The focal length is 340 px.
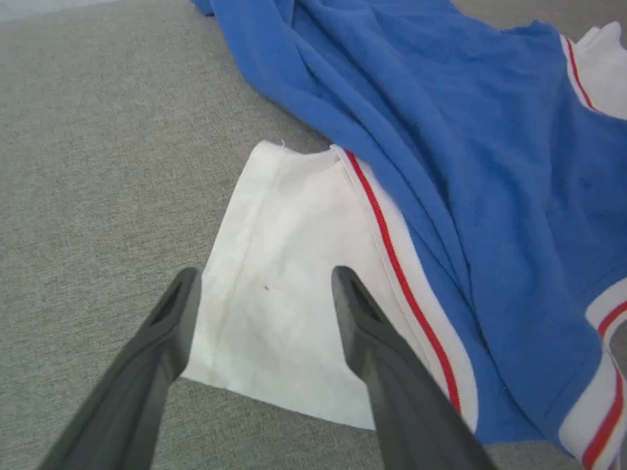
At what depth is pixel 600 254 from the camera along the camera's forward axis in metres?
0.193

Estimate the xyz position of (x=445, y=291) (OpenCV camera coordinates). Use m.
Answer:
(0.066, 0.028, 0.177)

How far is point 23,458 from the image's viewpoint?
0.135 meters

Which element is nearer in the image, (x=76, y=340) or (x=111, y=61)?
(x=76, y=340)

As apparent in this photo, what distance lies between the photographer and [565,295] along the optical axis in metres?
0.163

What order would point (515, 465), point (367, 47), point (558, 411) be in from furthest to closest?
1. point (367, 47)
2. point (515, 465)
3. point (558, 411)

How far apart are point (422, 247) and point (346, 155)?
64mm

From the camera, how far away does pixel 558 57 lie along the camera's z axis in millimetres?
244

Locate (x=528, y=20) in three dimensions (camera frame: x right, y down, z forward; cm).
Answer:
(20.1, -20.2, 32.3)

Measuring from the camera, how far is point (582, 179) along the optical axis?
0.681 feet

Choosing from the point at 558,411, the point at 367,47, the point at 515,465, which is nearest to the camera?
the point at 558,411

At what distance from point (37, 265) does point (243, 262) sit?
4.30 inches

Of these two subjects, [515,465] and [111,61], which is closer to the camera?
[515,465]

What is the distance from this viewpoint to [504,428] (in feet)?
0.529

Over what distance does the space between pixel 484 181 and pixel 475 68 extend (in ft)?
0.340

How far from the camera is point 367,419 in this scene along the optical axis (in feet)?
0.546

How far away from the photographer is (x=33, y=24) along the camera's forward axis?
263 millimetres

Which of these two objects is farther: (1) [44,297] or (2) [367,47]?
(2) [367,47]

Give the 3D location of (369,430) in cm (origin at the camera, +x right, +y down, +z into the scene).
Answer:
(2.6, 9.4, 16.6)

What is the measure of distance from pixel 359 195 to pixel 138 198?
0.125 metres

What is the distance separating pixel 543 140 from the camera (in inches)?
7.98

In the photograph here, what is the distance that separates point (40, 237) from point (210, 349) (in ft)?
0.372

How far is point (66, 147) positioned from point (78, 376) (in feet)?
0.457
